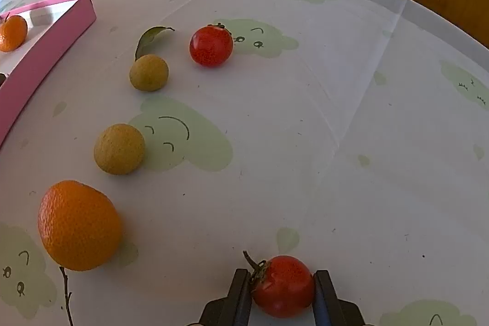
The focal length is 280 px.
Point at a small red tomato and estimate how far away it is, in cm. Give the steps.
Position in the image: (284, 287)
Endpoints: (274, 317), (280, 255)
Span in the image = sqrt((280 - 274)^2 + (317 - 255)^2) = 62 px
Physical span ≈ 2.6 cm
Depth = focal length * physical span / span in the image = 280 * 2.6 / 62 = 11.7 cm
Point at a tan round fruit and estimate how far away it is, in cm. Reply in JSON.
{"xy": [119, 149], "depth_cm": 12.1}
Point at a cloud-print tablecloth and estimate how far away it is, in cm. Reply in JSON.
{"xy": [379, 158], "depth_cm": 15.5}
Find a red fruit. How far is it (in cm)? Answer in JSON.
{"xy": [210, 46], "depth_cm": 15.2}
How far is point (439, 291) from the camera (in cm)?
13.2
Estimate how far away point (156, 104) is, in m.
0.151
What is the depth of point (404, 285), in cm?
13.2
